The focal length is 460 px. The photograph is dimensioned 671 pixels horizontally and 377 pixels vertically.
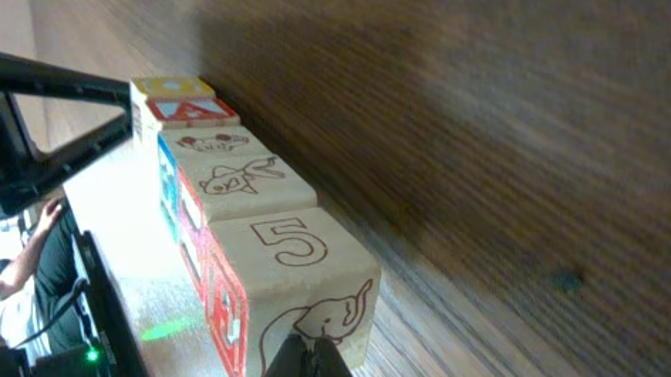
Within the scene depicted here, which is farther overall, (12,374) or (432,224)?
(12,374)

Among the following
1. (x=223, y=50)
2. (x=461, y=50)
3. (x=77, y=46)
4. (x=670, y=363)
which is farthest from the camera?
(x=77, y=46)

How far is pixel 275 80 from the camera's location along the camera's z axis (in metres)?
0.16

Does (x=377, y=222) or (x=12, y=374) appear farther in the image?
(x=12, y=374)

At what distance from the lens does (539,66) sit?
85 mm

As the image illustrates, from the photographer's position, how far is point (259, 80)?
165 mm

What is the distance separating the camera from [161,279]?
1.062 ft

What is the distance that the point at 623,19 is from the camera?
7.3cm

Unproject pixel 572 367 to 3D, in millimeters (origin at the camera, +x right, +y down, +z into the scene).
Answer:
(44, 34, 89)

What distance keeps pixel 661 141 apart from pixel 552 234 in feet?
0.08

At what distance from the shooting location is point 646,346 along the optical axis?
0.257 feet

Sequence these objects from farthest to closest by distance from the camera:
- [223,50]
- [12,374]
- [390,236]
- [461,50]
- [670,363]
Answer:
[12,374] → [223,50] → [390,236] → [461,50] → [670,363]

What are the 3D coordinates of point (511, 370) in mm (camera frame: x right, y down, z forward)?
(37, 39, 100)

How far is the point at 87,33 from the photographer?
395 millimetres

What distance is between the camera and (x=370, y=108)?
0.12m

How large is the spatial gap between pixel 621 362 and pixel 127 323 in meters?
0.48

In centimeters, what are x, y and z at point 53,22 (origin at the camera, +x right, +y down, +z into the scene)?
(-34.5, -20.3, 53.9)

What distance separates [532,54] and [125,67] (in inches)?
11.57

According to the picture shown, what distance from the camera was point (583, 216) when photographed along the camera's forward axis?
0.08m

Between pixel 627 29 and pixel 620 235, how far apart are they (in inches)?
1.28

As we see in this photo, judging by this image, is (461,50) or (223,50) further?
(223,50)

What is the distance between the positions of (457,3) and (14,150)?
184mm

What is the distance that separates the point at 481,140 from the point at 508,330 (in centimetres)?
4.0
